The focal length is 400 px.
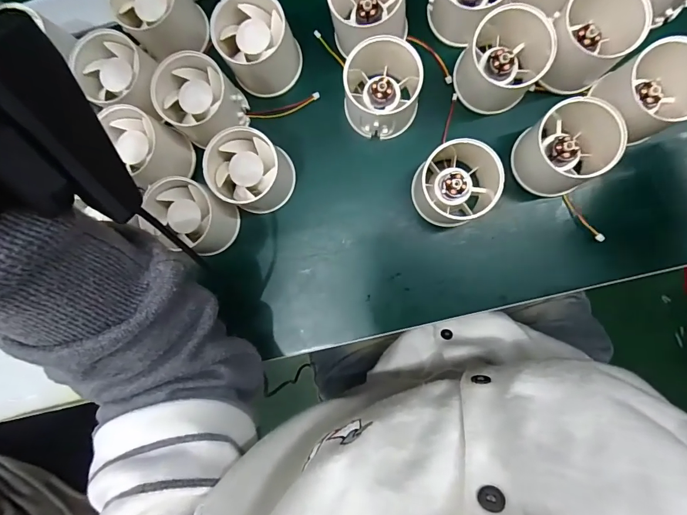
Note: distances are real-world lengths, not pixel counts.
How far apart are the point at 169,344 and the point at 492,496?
186 millimetres

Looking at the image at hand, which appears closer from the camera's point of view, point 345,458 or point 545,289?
point 345,458

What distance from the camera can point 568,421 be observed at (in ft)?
0.698

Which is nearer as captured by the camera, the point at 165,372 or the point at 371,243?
the point at 165,372

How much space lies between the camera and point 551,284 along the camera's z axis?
297 mm

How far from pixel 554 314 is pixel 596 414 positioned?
282mm

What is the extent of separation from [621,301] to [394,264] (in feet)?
3.399

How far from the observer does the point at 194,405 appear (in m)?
0.228

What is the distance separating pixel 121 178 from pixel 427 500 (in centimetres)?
20.3

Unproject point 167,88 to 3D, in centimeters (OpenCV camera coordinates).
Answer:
(-12.4, -11.9, 27.8)

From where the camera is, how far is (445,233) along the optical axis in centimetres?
30.6

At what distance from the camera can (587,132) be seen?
0.281 metres

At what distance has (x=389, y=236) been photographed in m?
0.308

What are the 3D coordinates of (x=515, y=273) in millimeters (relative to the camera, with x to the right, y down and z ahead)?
(130, 12, 299)

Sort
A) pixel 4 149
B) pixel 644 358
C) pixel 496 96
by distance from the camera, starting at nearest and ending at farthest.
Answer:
1. pixel 4 149
2. pixel 496 96
3. pixel 644 358

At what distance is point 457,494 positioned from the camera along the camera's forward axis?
20.0 cm

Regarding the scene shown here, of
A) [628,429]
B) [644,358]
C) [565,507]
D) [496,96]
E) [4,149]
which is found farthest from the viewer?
[644,358]

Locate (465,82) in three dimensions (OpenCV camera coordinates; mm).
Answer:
(91, -131, 297)

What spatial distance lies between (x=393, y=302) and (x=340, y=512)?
153mm

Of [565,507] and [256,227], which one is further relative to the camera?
[256,227]

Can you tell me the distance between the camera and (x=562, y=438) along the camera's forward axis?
205 mm

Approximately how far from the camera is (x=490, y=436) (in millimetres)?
219

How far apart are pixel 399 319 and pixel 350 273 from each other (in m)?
0.053
